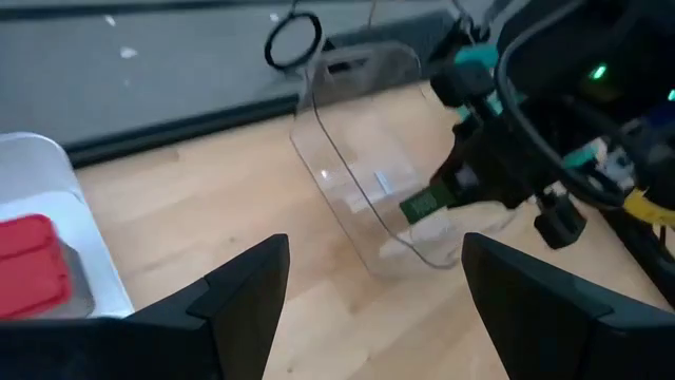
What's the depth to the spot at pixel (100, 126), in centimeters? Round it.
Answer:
118 cm
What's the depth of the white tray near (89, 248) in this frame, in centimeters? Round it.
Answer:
30 cm
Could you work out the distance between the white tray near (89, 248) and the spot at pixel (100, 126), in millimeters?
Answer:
1112 mm
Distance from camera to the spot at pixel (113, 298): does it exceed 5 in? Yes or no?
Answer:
yes
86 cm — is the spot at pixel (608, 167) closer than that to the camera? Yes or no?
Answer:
yes
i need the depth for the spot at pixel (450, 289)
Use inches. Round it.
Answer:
17 in
